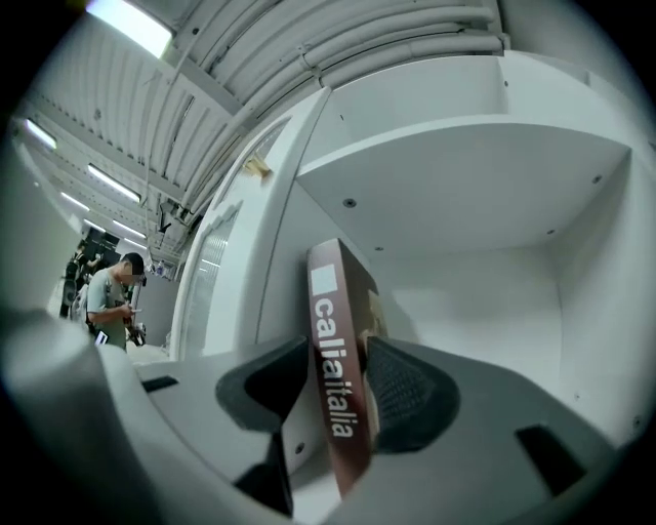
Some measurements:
Query: how far is the spot at pixel 259,293 from the spot at pixel 202,187 in real life
I need it in inches.
Result: 96.7 inches
Query: please estimate depth for the spot at pixel 422,127
I need it in inches.
Result: 3.2 inches
Query: In terms of distance from the camera, does the spot at pixel 202,187 exceed the spot at pixel 318,165?
Result: yes
Query: In terms of distance from the camera, does the spot at pixel 277,179 exceed the spot at pixel 259,293?
Result: yes
Query: How far back from the lens is the spot at pixel 312,170 (inches)?
Result: 5.1 inches
Query: What's the camera depth reading for the spot at pixel 215,135 (inches)?
Result: 42.3 inches
Query: How far off is the spot at pixel 277,179 from the spot at pixel 422,127 (inches)?
Result: 4.9 inches
